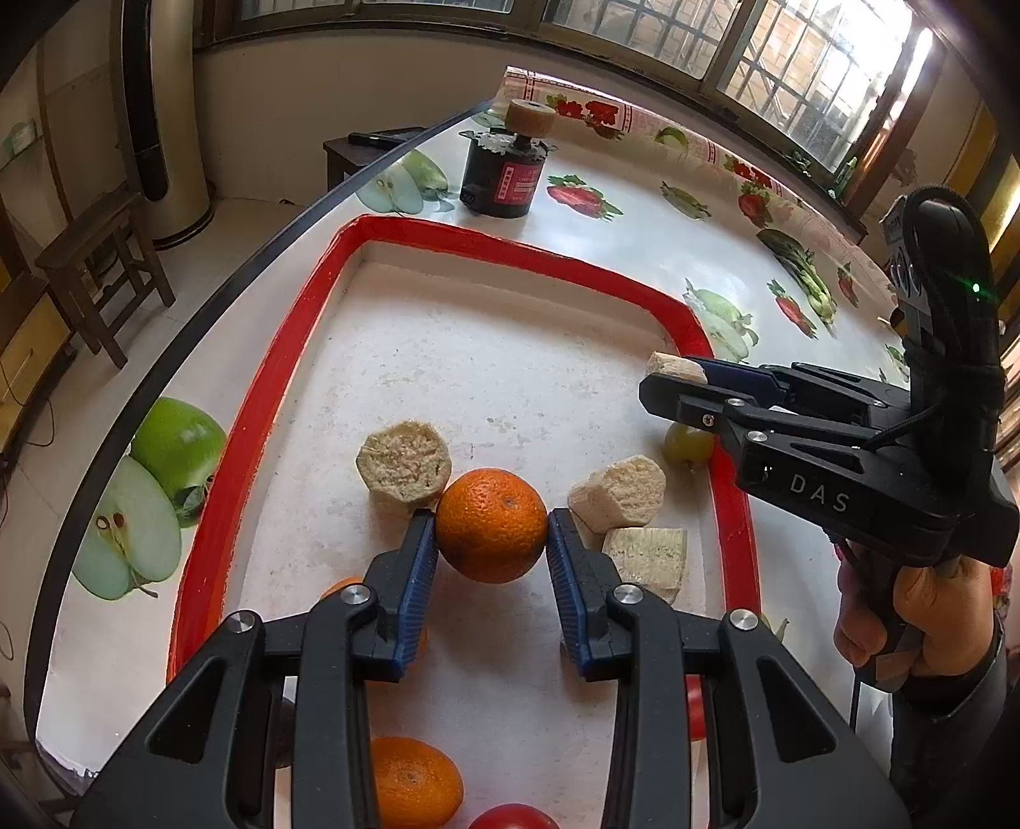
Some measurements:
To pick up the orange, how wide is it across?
Probably around 33 mm.
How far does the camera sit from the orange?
107 mm, roughly.
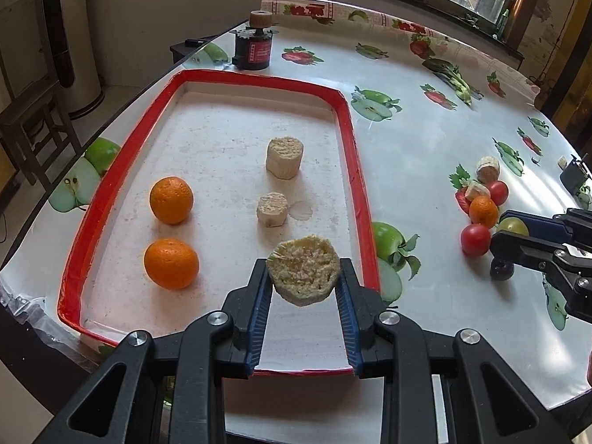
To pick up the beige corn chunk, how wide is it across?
Probably around 28 mm.
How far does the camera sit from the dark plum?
202 mm, roughly.
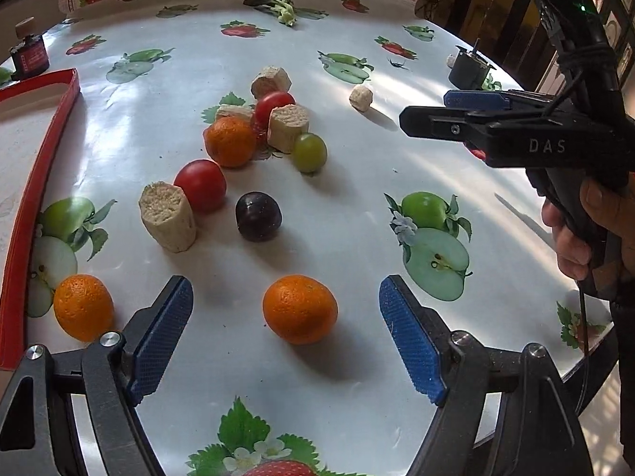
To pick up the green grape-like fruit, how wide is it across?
Probably around 26 mm.
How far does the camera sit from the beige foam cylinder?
138 mm, roughly.
